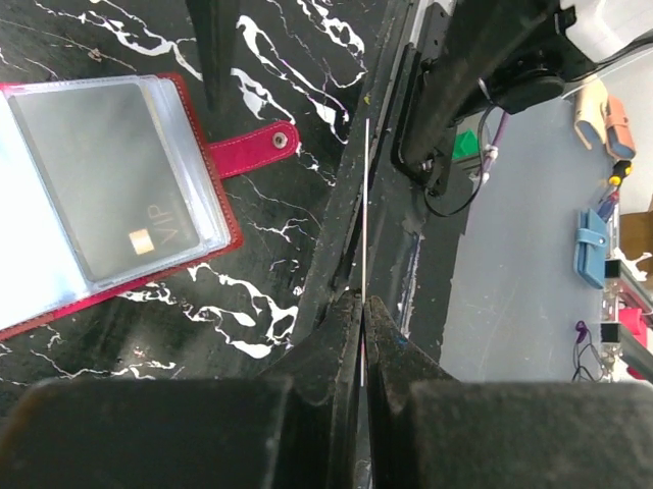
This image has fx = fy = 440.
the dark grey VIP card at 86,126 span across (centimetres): 5.4
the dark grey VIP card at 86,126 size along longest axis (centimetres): 8.5
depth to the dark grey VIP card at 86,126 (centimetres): 19.9
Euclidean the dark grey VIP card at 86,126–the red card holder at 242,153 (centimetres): 8.5
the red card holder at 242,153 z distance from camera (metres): 0.266
